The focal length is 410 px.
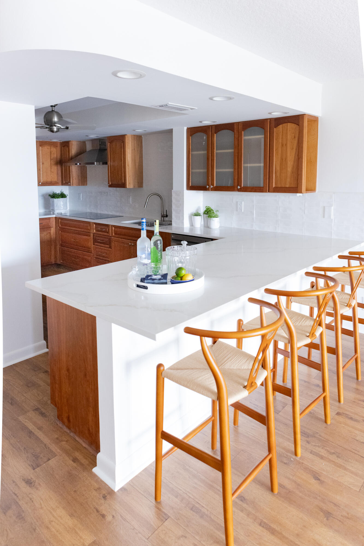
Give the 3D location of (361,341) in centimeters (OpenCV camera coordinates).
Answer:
(161, 61, 371)

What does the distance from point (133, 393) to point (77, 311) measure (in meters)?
0.51

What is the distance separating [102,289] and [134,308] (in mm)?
368

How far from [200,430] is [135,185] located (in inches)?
167

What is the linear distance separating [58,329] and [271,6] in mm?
1983

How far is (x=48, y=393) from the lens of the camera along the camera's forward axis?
2.83 m

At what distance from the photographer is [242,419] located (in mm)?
2559

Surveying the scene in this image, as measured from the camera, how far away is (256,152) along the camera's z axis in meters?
4.10

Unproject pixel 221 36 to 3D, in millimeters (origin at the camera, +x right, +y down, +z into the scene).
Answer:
(232, -1397, 2447)

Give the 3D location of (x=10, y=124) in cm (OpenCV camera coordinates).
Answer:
(-127, -110, 308)

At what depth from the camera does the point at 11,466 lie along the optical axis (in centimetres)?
213

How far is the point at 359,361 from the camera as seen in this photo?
304 cm

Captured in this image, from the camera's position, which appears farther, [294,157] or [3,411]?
[294,157]

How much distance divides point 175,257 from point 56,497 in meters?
1.33

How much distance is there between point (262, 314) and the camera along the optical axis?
2.22m

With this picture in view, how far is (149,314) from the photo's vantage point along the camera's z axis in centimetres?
183

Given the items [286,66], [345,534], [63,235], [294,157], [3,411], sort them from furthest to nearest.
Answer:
[63,235]
[294,157]
[286,66]
[3,411]
[345,534]

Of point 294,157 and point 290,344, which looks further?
point 294,157

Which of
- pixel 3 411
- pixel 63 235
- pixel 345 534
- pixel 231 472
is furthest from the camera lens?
pixel 63 235

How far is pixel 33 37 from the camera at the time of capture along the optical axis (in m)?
1.78

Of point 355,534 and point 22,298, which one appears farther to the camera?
point 22,298

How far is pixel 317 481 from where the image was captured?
2.04 metres

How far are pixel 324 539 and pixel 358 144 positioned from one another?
10.4ft
